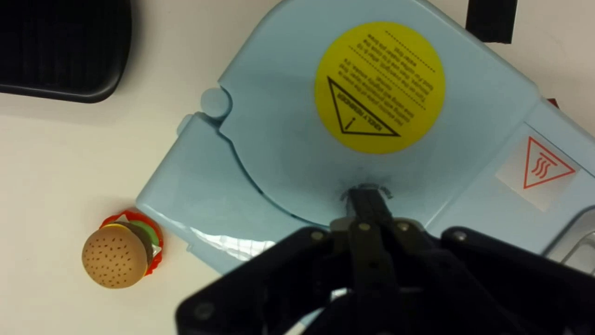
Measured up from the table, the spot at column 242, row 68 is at 208 mm.
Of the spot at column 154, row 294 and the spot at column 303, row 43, the spot at column 303, row 43 is higher.
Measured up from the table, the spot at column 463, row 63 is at 207 mm.
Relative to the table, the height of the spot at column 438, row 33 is 207 mm.
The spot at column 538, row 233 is 203 mm above the table.
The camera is 388 mm above the table.
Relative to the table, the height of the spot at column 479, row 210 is 205 mm.
